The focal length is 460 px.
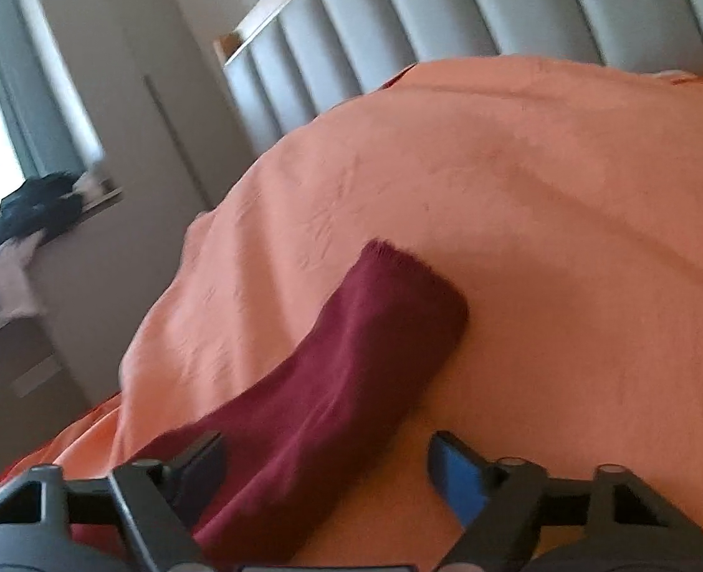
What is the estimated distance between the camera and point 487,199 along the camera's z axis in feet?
0.68

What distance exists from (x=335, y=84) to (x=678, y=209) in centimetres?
82.8

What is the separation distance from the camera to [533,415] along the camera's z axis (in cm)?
14.2

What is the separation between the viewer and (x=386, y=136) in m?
0.29

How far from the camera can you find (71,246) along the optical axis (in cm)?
138.9

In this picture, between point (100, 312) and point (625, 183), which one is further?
point (100, 312)

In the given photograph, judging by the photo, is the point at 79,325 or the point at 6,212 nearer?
the point at 6,212

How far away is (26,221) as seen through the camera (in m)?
1.26

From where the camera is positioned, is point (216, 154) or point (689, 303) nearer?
point (689, 303)

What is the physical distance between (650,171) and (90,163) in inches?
69.68

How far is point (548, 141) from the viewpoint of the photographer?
21.2cm

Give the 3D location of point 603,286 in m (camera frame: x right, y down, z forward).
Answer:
(0.092, -0.002, 0.152)

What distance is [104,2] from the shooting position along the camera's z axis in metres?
1.40

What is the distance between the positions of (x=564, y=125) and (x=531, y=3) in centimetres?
48.2

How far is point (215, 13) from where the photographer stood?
56.41 inches

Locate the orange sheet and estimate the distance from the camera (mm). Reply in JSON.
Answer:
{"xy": [571, 270], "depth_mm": 163}

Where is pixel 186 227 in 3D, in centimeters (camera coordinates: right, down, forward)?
(-61.1, -22.5, 165.3)

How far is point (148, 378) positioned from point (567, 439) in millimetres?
253
